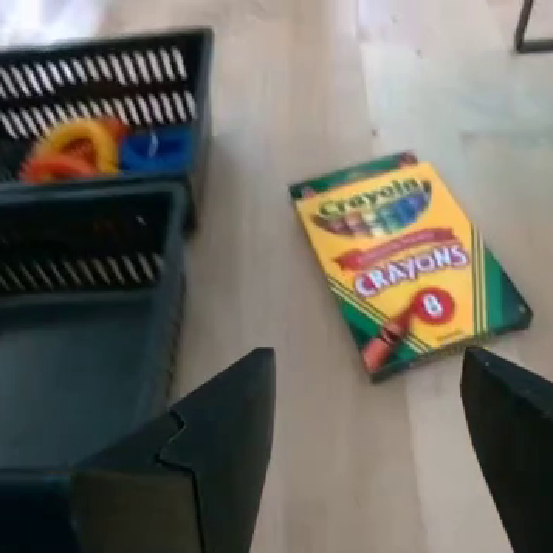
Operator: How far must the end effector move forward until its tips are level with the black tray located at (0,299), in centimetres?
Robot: around 12.3 cm
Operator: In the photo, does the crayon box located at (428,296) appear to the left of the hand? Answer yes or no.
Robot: no
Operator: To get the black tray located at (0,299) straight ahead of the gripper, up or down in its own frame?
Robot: down
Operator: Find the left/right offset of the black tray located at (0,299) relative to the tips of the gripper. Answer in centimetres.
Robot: 16.2 cm to the left
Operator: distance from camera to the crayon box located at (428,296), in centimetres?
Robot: around 20.8 cm
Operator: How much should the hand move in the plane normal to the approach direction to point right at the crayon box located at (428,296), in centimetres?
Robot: 3.5 cm to the right; 2.3 cm down
